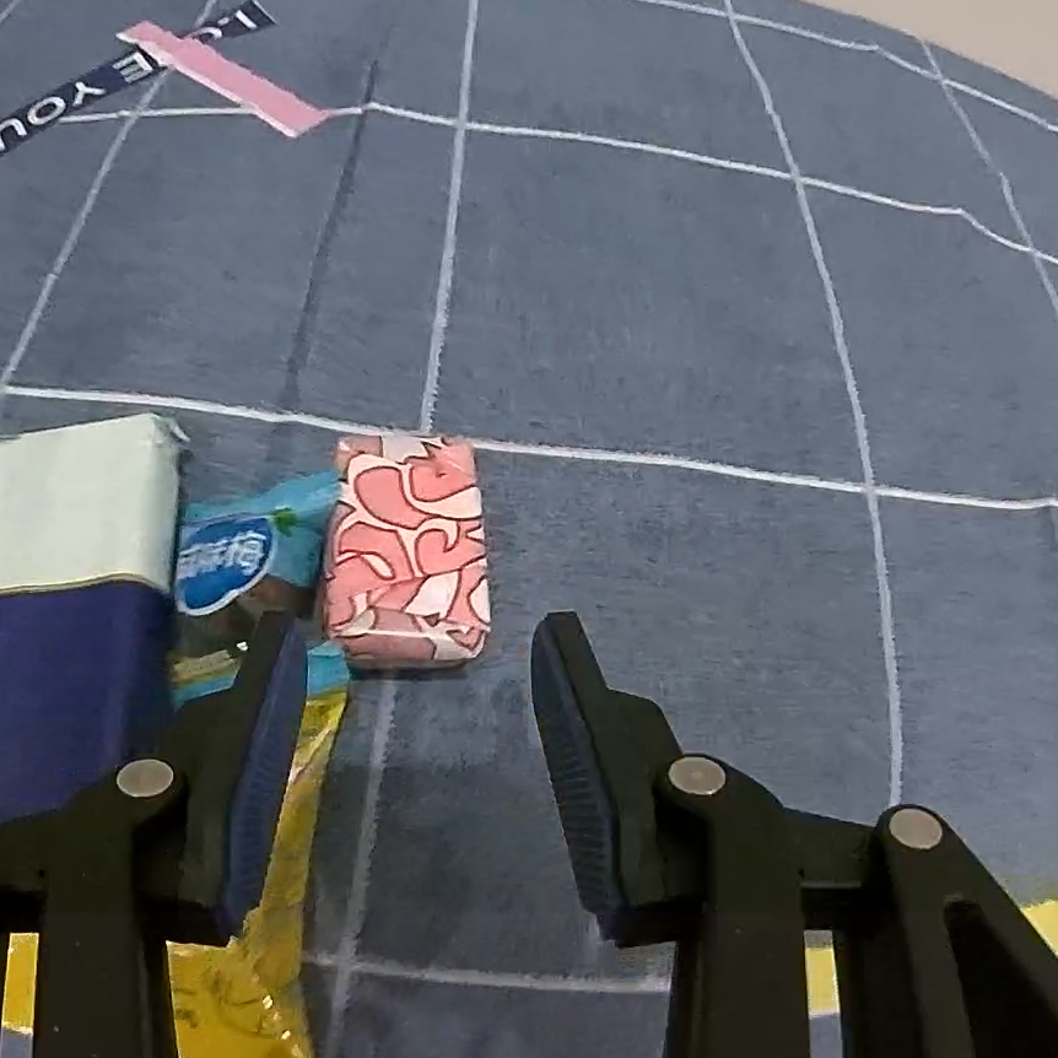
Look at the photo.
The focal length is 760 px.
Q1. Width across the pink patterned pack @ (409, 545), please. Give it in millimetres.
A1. To fit around the pink patterned pack @ (409, 545), the fingers should spread 32 mm.

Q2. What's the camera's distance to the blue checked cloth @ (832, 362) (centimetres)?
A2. The blue checked cloth @ (832, 362) is at a depth of 20 cm.

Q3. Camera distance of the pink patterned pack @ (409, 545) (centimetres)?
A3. Looking through the camera, the pink patterned pack @ (409, 545) is about 15 cm away.

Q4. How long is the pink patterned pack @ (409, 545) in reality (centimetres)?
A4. Judging from the image, the pink patterned pack @ (409, 545) is about 5 cm long.

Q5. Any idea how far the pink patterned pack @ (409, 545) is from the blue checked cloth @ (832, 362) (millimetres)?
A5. The straight-line distance between the pink patterned pack @ (409, 545) and the blue checked cloth @ (832, 362) is 145 mm.

